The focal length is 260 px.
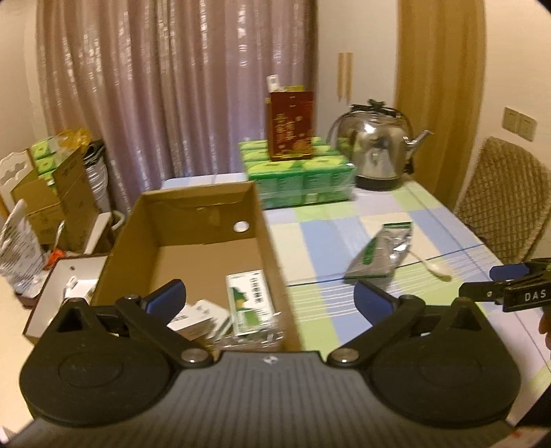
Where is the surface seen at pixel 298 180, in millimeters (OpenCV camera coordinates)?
(49, -113, 572)

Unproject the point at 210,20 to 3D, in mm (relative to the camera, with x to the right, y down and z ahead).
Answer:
(-304, -982, 877)

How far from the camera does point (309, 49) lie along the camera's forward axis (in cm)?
107.7

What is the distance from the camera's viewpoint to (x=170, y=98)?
1.041m

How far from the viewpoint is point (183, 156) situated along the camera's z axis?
1226 mm

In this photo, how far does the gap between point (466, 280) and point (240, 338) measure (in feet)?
1.405

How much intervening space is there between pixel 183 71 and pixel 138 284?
1.064 m

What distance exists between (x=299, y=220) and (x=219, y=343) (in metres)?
0.343

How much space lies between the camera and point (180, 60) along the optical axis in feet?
3.107

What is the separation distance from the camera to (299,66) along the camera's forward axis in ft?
3.662

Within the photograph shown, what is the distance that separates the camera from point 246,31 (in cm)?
96.1

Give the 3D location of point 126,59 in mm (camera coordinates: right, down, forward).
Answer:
(-686, -790, 843)

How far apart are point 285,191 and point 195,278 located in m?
0.277

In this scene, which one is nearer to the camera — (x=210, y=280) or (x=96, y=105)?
(x=210, y=280)

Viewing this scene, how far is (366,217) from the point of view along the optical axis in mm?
592

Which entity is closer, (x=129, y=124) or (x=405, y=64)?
(x=405, y=64)

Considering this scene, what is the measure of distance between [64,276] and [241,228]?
62.3 cm

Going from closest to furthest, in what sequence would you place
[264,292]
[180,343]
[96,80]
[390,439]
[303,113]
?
[390,439], [180,343], [264,292], [303,113], [96,80]

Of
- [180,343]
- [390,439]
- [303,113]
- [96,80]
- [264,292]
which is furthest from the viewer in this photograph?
[96,80]

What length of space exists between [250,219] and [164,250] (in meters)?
0.182

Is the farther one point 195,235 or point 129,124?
point 129,124

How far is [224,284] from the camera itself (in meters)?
0.427

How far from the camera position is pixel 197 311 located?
1.066 ft
